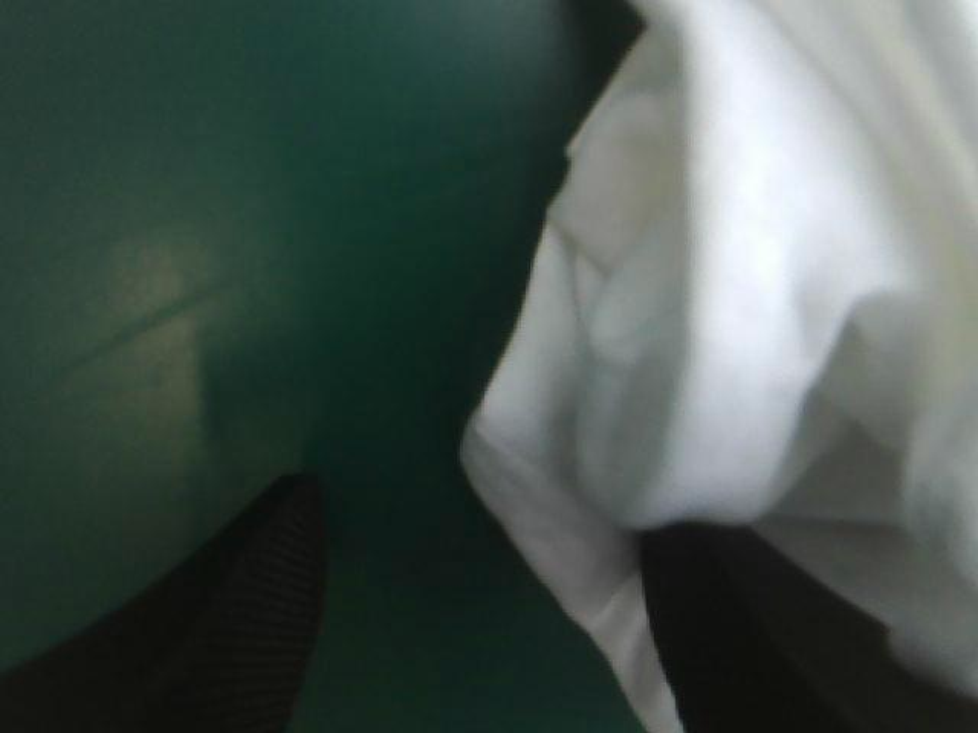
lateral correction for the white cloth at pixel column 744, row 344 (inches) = 1.3 right
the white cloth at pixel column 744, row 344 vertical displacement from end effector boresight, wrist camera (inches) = 1.3 up
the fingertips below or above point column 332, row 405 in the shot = below
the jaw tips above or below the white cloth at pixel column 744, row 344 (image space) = below
